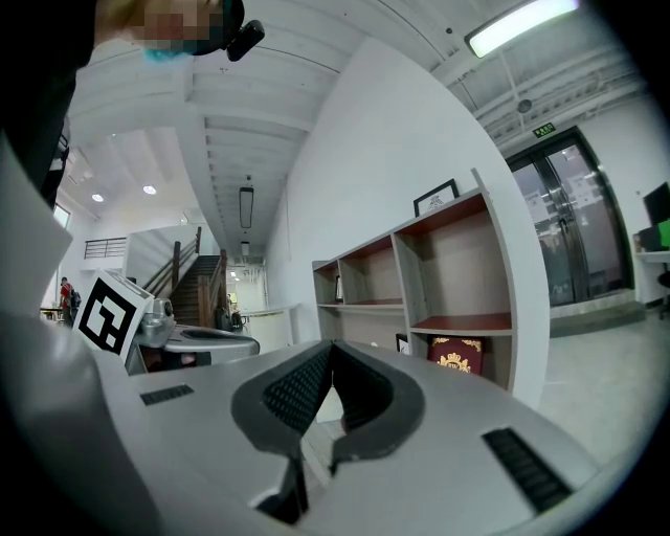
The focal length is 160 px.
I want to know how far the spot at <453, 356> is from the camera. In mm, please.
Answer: 328 mm
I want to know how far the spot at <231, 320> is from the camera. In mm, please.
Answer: 3797 mm
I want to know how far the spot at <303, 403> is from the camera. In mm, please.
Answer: 71 mm
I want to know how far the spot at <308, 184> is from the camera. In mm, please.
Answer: 1361 mm
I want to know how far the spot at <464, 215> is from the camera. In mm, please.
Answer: 329 mm
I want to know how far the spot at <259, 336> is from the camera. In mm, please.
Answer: 1091 mm
